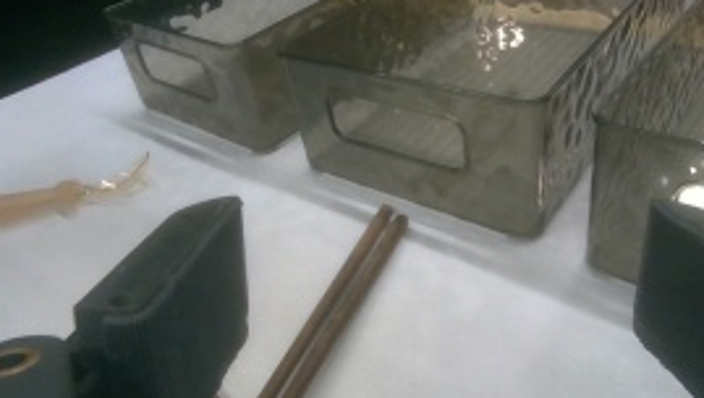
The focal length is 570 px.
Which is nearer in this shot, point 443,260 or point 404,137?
point 443,260

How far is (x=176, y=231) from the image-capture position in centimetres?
8.0

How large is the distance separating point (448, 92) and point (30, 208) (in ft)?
0.88

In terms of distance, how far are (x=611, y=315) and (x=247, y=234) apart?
18.6cm

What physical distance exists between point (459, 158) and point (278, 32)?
13.3 cm

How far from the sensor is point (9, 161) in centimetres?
42.5

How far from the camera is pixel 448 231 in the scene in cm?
28.6

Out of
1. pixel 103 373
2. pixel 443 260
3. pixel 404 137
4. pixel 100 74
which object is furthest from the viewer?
pixel 100 74

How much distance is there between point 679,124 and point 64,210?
370 millimetres

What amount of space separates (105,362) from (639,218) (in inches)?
8.12

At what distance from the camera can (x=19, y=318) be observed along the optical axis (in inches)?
11.39

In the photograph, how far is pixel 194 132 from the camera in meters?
0.41

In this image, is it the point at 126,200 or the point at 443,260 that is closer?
the point at 443,260

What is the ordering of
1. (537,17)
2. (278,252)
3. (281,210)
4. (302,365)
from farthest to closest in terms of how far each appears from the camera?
(537,17) → (281,210) → (278,252) → (302,365)

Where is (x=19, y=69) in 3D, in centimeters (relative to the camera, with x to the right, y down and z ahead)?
(-32.6, -12.8, 57.9)

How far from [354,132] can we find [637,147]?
0.17m

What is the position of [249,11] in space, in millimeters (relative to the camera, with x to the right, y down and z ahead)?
(-90, -167, 510)

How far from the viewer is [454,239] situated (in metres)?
0.28

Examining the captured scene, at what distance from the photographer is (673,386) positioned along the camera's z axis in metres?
0.20

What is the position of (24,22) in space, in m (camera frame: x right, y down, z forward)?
(-0.318, -0.173, 0.571)

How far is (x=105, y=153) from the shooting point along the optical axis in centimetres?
41.3

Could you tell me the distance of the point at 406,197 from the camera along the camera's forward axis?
30.8 centimetres

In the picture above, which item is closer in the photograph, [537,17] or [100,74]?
[537,17]
